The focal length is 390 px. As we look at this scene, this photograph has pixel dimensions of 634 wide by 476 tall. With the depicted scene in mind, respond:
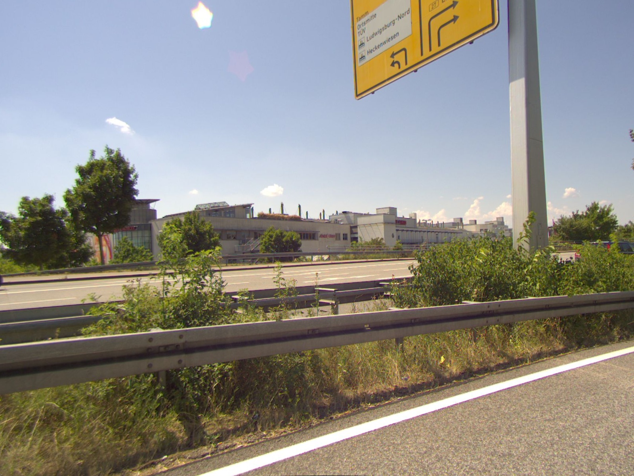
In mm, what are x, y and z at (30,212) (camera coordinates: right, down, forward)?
(-21139, -1814, 29576)

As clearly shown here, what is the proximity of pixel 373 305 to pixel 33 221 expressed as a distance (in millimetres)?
31983

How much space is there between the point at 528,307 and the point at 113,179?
25785mm

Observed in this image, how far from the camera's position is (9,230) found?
28.8 m

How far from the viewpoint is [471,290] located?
6193 mm

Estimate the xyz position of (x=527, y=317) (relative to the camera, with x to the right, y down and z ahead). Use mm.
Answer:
(3170, 1154, 5744)

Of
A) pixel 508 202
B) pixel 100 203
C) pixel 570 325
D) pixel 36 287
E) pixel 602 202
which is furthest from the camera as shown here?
pixel 602 202

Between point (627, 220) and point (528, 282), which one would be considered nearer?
point (528, 282)

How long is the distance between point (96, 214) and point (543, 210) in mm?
25526

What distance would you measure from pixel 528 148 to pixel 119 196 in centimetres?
2524

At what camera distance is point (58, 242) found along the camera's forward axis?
3117 cm

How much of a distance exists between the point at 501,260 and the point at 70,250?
41731 millimetres

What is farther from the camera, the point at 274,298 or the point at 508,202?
the point at 508,202

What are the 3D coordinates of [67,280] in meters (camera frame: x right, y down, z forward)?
(-10.14, 1.65, 16.23)

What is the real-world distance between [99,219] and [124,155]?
16.1 feet

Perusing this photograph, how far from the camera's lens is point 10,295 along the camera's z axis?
11327 millimetres

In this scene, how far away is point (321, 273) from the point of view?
59.3ft

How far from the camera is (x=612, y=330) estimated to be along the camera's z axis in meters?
6.28

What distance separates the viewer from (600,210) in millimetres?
53676

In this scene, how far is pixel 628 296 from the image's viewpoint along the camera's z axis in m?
6.95

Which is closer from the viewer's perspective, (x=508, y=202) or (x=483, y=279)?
(x=483, y=279)

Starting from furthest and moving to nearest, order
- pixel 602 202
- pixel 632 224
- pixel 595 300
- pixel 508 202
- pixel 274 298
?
pixel 632 224 → pixel 602 202 → pixel 508 202 → pixel 595 300 → pixel 274 298

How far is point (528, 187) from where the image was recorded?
7214 millimetres
